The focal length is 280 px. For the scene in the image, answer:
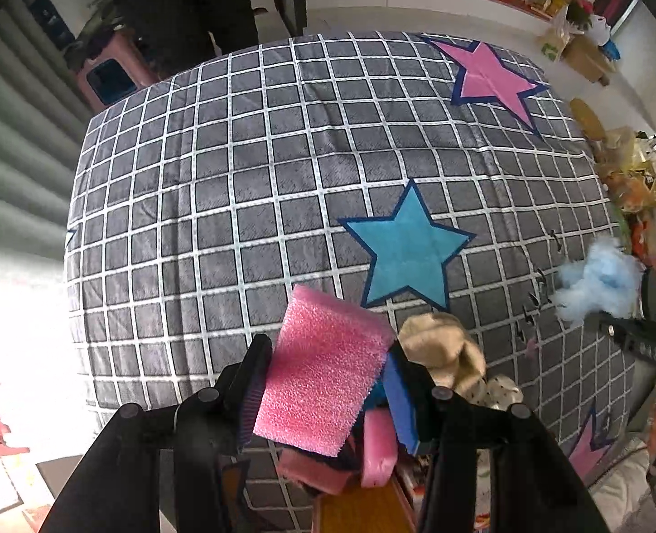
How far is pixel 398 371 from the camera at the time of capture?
90 mm

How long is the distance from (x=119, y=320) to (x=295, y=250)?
0.206 m

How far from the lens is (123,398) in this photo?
21.7 centimetres

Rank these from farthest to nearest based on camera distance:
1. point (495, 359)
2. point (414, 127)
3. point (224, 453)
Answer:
point (414, 127) > point (495, 359) > point (224, 453)

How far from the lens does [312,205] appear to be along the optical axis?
0.845 feet

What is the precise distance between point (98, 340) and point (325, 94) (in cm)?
38.6

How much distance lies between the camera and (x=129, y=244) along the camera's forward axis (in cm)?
24.6

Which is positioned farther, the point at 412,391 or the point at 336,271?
the point at 336,271

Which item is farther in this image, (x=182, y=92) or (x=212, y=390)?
(x=182, y=92)

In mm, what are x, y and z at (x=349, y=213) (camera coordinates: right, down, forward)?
(20, -50, 257)

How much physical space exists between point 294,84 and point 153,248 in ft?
0.806

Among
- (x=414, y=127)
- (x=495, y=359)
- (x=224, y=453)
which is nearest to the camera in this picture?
(x=224, y=453)

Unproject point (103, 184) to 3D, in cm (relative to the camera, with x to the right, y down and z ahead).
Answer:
(-28.4, -10.7, 25.7)

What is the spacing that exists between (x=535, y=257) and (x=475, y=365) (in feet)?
0.567

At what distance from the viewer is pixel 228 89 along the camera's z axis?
0.279 metres

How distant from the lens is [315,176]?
0.261m

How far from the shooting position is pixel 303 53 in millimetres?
286

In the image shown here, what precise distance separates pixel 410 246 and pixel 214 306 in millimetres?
190

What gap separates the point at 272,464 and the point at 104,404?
20.8 centimetres

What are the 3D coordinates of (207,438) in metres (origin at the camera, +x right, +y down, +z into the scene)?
(-0.031, 0.044, 0.056)

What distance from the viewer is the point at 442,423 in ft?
0.213

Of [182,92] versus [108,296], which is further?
[182,92]

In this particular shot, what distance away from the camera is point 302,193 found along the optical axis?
0.849 feet
